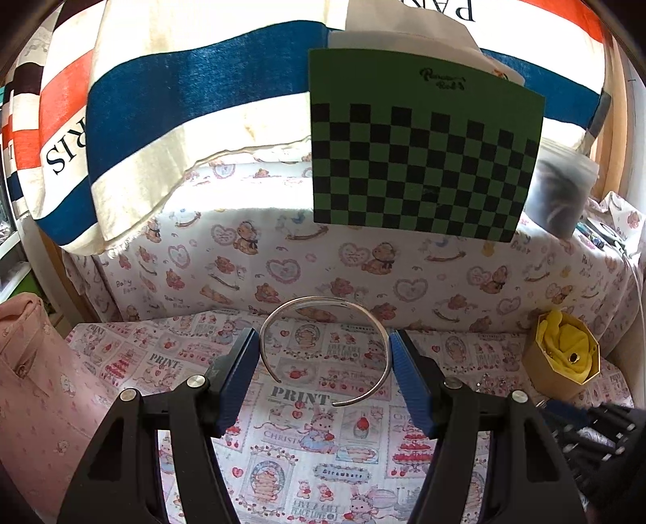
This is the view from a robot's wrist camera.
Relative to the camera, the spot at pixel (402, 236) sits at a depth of 20.6 cm.
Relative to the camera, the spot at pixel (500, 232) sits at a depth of 16.4 cm.
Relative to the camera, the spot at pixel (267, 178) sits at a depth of 28.2 cm.
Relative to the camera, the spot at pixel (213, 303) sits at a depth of 30.4 cm.
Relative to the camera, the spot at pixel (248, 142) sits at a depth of 17.6 cm.
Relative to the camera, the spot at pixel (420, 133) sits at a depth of 13.3 cm.
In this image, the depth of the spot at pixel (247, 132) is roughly 17.1 cm.
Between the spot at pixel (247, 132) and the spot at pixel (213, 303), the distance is 22.1 cm.
